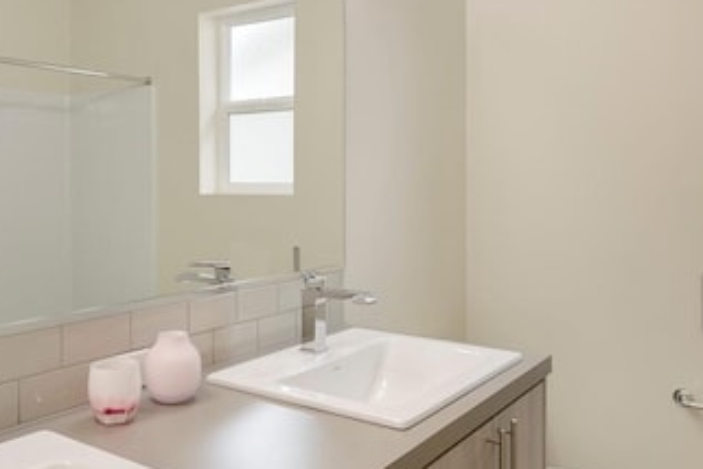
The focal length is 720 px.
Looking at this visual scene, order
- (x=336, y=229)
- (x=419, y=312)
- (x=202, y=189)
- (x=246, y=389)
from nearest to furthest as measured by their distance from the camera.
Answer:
(x=246, y=389), (x=202, y=189), (x=336, y=229), (x=419, y=312)

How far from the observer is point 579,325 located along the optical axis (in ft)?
8.38

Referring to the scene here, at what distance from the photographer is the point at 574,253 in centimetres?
256

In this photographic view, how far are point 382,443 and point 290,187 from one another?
977mm

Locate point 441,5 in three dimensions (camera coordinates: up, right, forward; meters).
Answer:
(0.77, 0.30, 2.60)

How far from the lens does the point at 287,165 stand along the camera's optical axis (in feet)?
6.30

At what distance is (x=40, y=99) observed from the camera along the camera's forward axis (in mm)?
1258

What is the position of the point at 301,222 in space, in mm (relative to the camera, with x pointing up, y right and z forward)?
(28, -139, 1936)

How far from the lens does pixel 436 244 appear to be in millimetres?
2573

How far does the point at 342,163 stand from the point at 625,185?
1.02 meters

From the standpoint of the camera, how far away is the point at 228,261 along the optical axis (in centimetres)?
168

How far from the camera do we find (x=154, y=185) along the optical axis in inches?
59.7

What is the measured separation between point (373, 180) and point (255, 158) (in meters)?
0.49

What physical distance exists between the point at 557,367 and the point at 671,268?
19.8 inches

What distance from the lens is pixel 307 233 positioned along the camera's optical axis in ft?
6.41

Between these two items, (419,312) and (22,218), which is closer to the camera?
(22,218)

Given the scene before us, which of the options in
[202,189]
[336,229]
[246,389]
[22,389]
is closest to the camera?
[22,389]

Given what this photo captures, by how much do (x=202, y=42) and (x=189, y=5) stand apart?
0.09m

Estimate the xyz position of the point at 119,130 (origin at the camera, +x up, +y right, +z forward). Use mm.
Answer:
(204, -463, 1430)

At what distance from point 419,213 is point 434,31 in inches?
24.6

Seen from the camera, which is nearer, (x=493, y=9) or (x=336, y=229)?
(x=336, y=229)

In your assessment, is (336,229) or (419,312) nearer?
(336,229)

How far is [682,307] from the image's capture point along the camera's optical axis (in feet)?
7.79
